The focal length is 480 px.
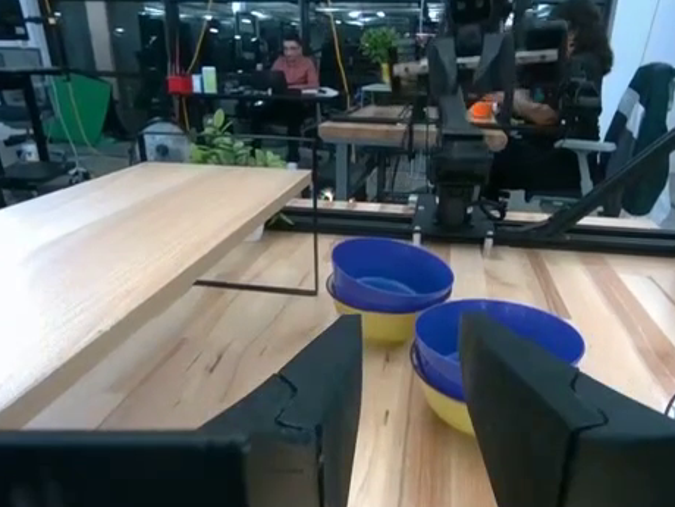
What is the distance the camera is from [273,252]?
70.8 cm

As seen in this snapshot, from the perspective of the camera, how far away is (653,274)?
618 millimetres

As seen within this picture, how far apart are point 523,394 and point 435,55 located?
507 millimetres

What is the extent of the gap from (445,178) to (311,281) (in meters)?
0.253

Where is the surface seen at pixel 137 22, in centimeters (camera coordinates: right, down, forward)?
(-161.7, -187.2, 395.3)

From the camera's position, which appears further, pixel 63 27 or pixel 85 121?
pixel 63 27

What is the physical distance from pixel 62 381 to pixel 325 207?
686mm

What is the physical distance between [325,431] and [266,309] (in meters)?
0.487

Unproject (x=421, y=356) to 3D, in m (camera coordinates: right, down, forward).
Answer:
(0.059, 0.071, 0.324)

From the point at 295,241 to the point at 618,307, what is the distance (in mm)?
456

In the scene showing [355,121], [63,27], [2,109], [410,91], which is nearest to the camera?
[410,91]

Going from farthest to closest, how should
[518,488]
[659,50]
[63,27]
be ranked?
[63,27], [659,50], [518,488]

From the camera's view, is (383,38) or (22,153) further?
(22,153)

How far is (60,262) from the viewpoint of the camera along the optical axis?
285mm

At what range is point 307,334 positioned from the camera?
490 millimetres

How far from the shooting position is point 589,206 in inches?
26.81

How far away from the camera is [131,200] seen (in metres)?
0.403

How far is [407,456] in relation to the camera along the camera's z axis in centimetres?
33.2

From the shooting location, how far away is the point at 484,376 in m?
0.087

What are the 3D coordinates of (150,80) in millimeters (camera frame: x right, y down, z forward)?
(-1550, -1445, 4061)

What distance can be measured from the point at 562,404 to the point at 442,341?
33.0 centimetres

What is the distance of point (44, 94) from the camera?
3661mm

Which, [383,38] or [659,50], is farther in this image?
[659,50]
